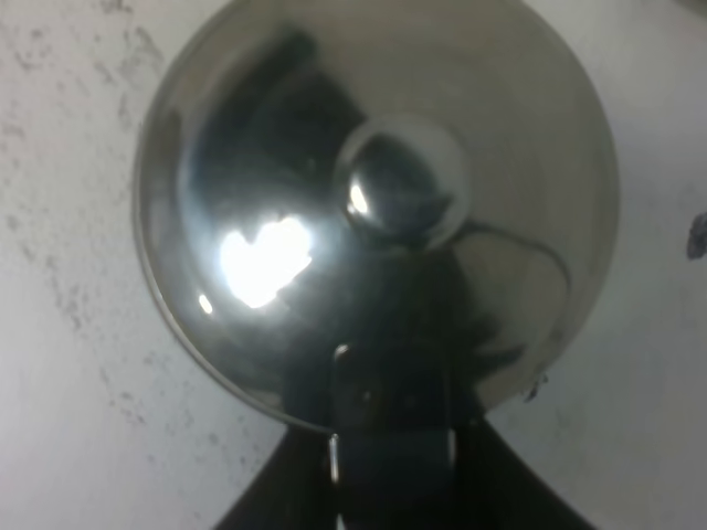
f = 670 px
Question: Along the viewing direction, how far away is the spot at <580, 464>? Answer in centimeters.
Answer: 20.2 centimeters

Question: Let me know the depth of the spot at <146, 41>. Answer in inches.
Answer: 7.5 inches

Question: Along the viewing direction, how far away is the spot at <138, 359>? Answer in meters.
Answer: 0.189 meters

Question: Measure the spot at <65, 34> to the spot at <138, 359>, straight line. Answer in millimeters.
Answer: 93 millimeters

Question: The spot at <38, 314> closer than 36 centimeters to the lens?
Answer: yep

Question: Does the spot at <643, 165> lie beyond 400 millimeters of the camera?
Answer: nope

